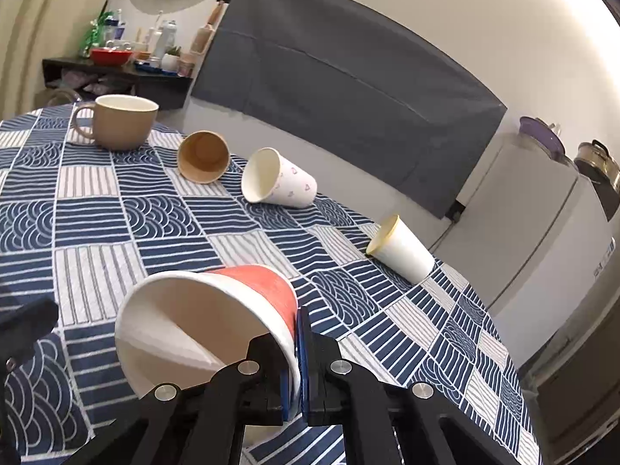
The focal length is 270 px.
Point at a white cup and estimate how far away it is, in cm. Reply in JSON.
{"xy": [271, 178], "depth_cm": 33.6}
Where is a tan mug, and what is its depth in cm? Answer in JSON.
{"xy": [122, 121], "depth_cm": 27.0}
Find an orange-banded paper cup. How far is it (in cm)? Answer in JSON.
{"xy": [182, 325], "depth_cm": 11.0}
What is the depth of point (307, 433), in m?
0.14
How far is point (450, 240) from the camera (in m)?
0.99
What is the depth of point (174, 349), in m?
0.11
